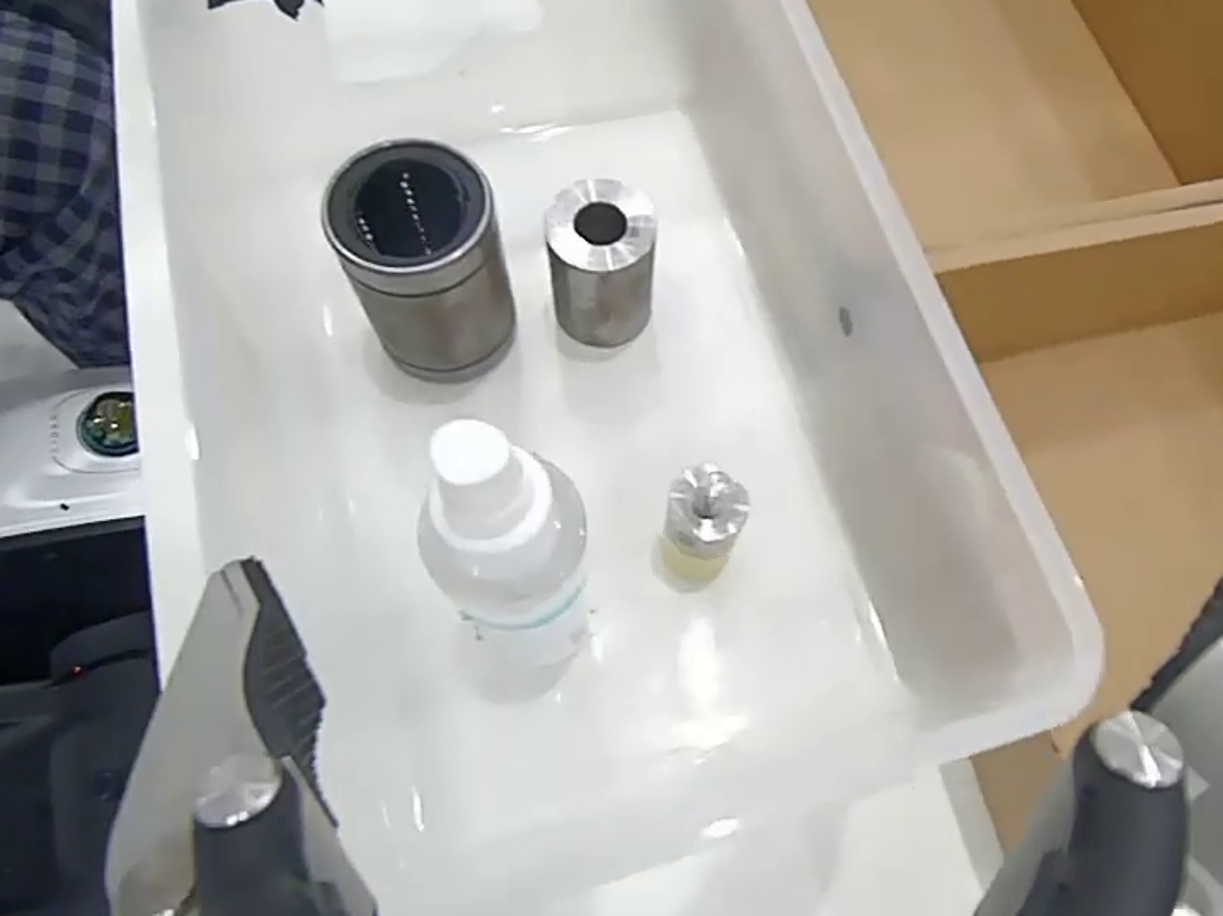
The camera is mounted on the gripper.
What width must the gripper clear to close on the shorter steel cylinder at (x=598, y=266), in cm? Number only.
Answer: 3.5
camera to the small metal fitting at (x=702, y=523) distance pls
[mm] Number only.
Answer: 252
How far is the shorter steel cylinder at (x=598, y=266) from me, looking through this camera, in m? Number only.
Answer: 0.274
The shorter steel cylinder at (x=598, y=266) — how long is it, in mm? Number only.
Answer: 61
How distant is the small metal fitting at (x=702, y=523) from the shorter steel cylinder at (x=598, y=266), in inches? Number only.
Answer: 3.7
